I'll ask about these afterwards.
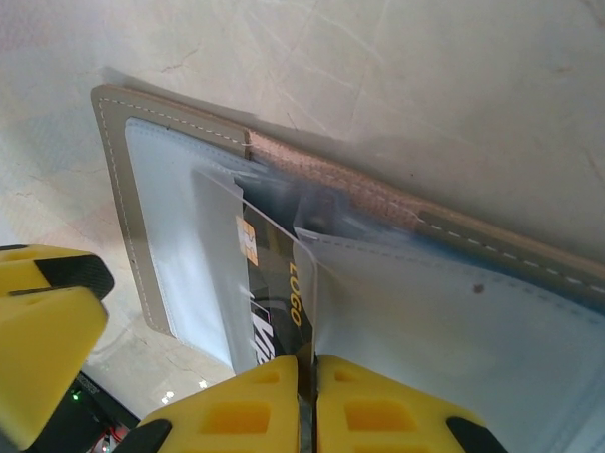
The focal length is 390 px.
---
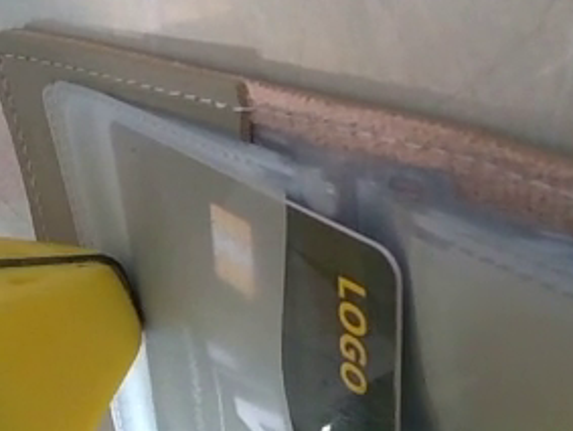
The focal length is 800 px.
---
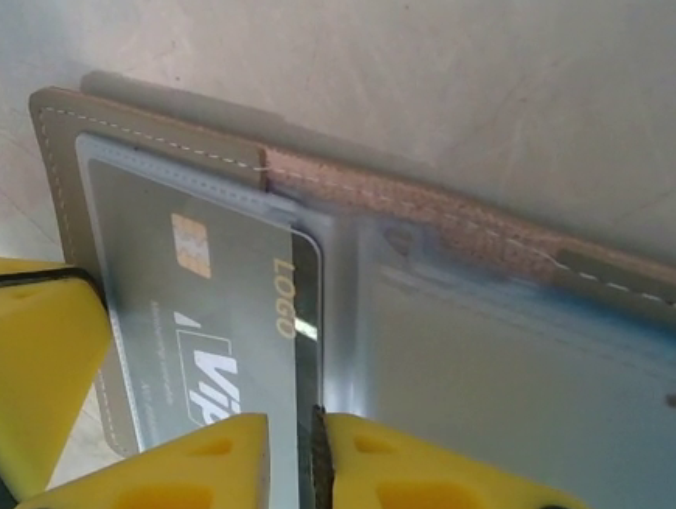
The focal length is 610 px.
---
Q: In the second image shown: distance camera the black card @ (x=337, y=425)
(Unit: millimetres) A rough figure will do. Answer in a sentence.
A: That's 101 mm.
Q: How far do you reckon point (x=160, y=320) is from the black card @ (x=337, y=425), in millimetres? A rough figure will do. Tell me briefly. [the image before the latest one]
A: Close to 37 mm.
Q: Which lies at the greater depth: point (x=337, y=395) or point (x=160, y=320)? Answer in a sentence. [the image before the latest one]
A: It would be point (x=160, y=320).
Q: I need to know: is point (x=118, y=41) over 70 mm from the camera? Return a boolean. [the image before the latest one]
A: True
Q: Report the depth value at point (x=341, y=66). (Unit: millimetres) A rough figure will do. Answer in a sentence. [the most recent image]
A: Point (x=341, y=66) sits about 81 mm away.
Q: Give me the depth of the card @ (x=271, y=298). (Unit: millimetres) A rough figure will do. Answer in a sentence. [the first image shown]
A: I'd say 101 mm.
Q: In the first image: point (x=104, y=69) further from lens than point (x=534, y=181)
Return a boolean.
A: True
